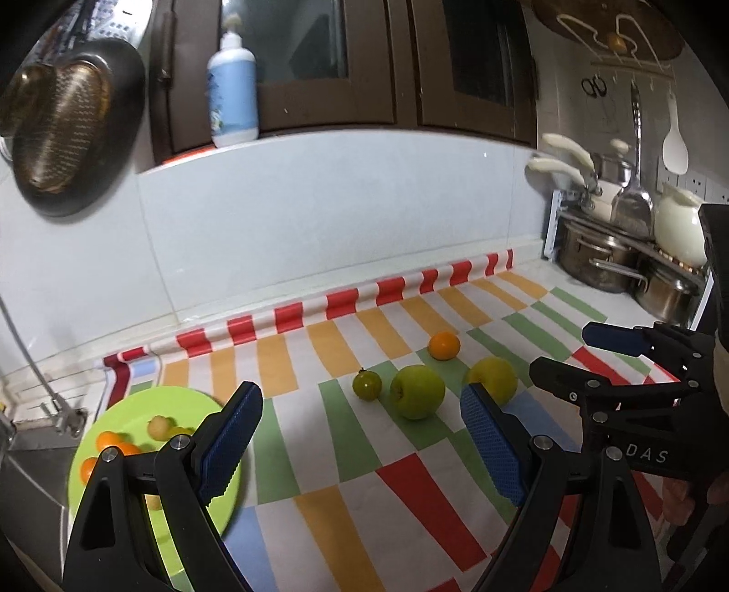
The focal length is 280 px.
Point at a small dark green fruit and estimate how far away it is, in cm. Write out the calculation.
Location: (367, 385)
Edges: (352, 380), (381, 390)
Size in the image = √((381 − 352)² + (390 − 380)²) = 31 px
Real size ≈ 2.9 cm
Depth = focal length × real size ÷ size in the image = 280 × 2.9 ÷ 31 = 26.2 cm
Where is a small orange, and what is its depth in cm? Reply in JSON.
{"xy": [443, 345], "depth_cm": 29.6}
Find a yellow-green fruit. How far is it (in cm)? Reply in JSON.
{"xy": [492, 379], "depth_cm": 22.4}
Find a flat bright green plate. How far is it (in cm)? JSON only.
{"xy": [132, 410], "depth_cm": 22.4}
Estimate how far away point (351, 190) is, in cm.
33.7
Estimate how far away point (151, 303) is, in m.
0.294
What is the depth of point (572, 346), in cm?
29.6
